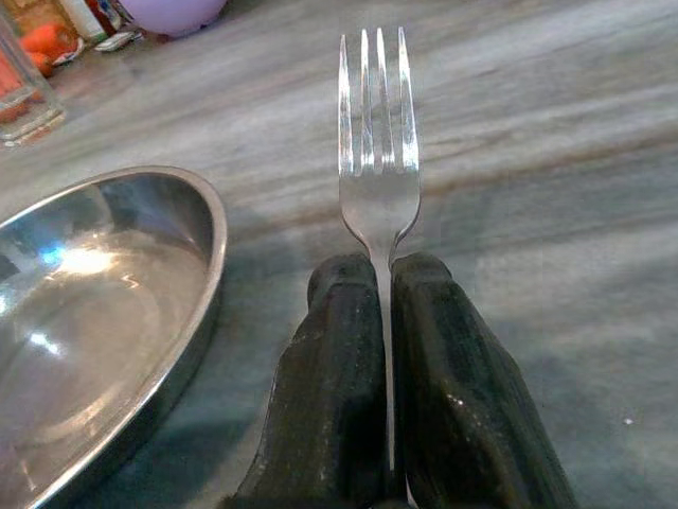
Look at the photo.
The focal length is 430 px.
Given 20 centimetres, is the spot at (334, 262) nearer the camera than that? Yep.
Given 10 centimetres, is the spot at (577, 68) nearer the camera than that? Nope.
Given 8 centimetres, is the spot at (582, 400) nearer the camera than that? Nope.
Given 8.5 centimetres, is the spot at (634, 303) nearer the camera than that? Nope.
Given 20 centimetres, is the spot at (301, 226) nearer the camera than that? Yep.
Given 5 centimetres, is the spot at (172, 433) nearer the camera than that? Nope.
